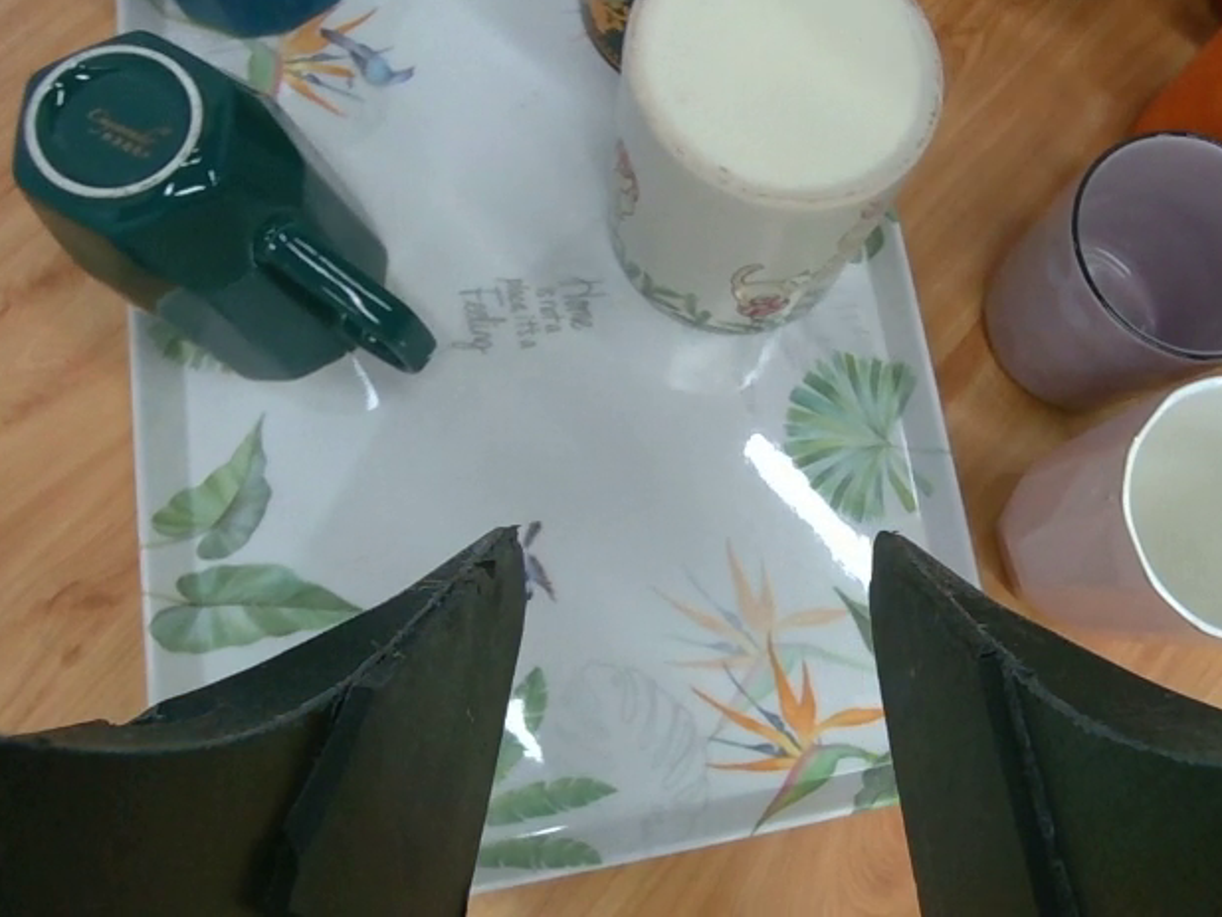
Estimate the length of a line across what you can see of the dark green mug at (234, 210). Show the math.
Real span: about 7.4 cm
Opposite edges: (163, 318), (292, 125)
Span in pixels = sqrt((292 - 163)^2 + (318 - 125)^2) = 232 px
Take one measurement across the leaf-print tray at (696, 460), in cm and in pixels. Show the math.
Real span: about 30.9 cm
Opposite edges: (138, 437), (937, 406)
Span in pixels = sqrt((937 - 138)^2 + (437 - 406)^2) = 800 px
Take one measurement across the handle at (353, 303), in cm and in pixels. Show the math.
Real span: about 6.7 cm
Opposite edges: (262, 232), (426, 360)
Span in pixels = sqrt((426 - 262)^2 + (360 - 232)^2) = 208 px
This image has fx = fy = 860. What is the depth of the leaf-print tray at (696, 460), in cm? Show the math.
Depth = focal length * real span / span in pixels = 860 * 30.9 / 800 = 33.2 cm
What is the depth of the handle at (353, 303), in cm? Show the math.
Depth = focal length * real span / span in pixels = 860 * 6.7 / 208 = 27.7 cm
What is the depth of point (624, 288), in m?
0.358
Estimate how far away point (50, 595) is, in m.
0.316
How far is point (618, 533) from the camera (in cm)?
33.8
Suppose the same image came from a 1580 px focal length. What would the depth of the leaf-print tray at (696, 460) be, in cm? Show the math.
Depth = focal length * real span / span in pixels = 1580 * 30.9 / 800 = 61.0 cm
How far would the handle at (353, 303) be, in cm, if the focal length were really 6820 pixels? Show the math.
Depth = focal length * real span / span in pixels = 6820 * 6.7 / 208 = 219.7 cm
